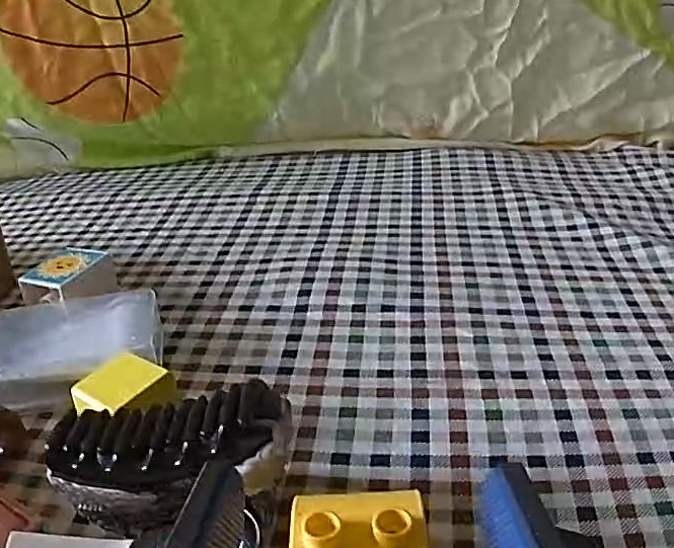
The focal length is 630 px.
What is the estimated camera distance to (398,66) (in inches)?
17.91

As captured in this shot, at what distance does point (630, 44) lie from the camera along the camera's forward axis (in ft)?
1.448

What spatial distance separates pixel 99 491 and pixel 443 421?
122 millimetres

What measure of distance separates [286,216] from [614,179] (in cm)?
24.1

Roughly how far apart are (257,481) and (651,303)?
223 millimetres

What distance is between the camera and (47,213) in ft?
1.437

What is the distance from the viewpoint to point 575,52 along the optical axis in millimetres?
446

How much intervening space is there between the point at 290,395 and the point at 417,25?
31.9 cm

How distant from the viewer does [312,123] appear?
0.478 m

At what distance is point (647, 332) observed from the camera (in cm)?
26.2

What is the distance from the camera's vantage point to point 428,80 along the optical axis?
461 millimetres

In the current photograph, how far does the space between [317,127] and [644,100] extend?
0.271 meters

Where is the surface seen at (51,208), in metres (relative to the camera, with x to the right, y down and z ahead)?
(-0.222, -0.054, 0.447)

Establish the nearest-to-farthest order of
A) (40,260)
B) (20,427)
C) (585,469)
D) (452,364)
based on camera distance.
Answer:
(585,469) < (20,427) < (452,364) < (40,260)

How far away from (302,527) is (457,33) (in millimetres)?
406

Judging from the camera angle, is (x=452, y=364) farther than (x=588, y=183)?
No

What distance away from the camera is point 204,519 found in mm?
94

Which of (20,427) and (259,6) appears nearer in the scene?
(20,427)

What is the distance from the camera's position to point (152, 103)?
459mm

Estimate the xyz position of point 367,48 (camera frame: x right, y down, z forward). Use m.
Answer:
(0.022, -0.170, 0.448)

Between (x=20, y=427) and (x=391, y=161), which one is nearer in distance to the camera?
(x=20, y=427)

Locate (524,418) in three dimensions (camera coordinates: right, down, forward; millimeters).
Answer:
(69, 53, 218)

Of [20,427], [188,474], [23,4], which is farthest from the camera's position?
[23,4]
